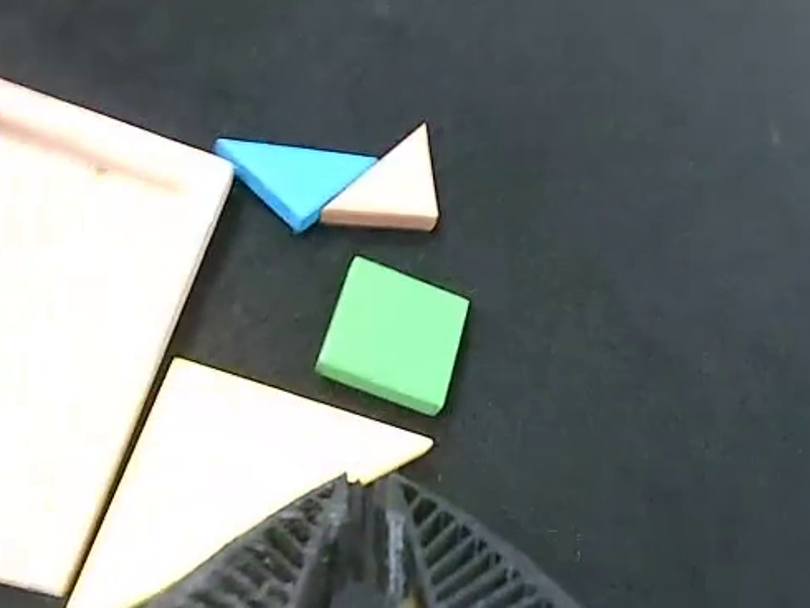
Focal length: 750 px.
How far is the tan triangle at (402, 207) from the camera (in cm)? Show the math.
Physical size: about 2.3 cm
Endpoints: (370, 169), (423, 231)
Size in pixels = sqrt((423 - 370)^2 + (231 - 169)^2) = 82 px
Depth = focal length * physical size / size in pixels = 750 * 2.3 / 82 = 21.0 cm
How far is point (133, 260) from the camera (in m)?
0.193
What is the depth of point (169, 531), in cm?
17.3
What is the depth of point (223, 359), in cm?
19.2
